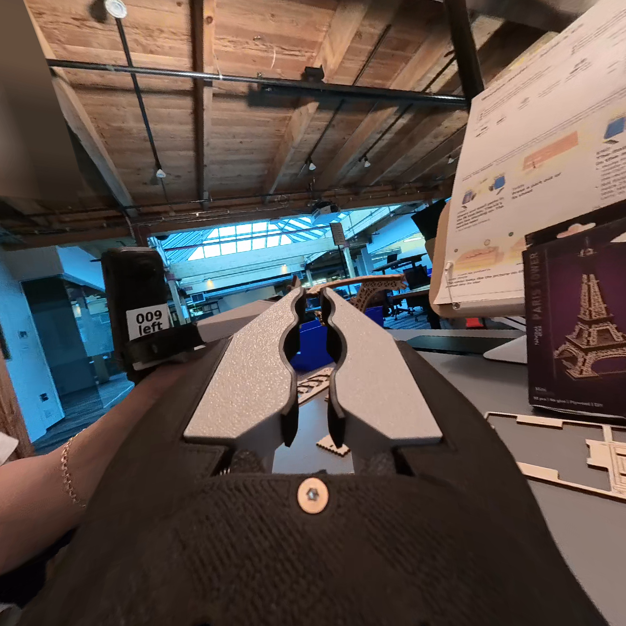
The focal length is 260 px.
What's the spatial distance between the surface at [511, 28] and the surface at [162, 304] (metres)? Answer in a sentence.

In the real scene, the surface at [511, 28] and the surface at [162, 304] are separated by 5.1 m, point to point.

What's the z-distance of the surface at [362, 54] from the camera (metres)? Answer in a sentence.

From the lens, the surface at [362, 54] is about 3.0 m away.

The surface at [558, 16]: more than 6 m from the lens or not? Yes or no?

No

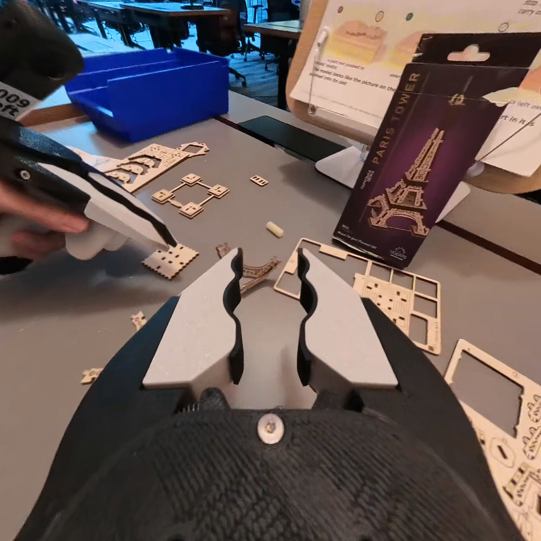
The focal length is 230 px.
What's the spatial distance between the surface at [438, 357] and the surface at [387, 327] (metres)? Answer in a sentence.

In the real scene, the surface at [438, 357] and the surface at [387, 327] are separated by 0.2 m, point to point.

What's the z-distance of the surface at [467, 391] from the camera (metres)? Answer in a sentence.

From the lens, the surface at [467, 391] is about 0.2 m away.

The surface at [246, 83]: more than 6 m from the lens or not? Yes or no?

No

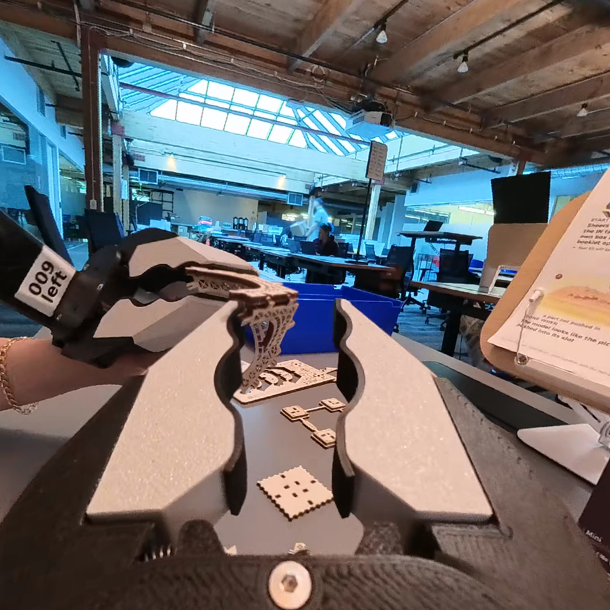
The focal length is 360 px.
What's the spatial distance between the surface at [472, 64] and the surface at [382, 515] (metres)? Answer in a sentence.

In the real scene, the surface at [472, 64] and the surface at [382, 515] are separated by 6.4 m, point to point.

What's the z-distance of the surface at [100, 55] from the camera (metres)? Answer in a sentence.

From the lens, the surface at [100, 55] is about 4.7 m away.

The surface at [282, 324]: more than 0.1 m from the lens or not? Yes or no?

Yes

